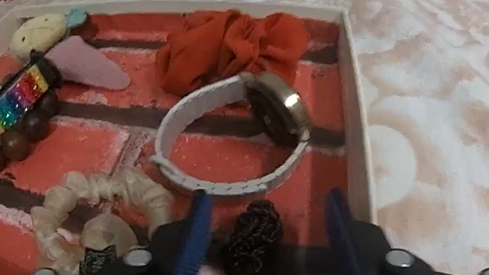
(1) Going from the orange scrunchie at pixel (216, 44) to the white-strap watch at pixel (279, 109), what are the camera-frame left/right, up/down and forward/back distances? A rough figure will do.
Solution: 3 centimetres right, 4 centimetres down, 3 centimetres back
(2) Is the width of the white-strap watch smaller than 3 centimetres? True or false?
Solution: false
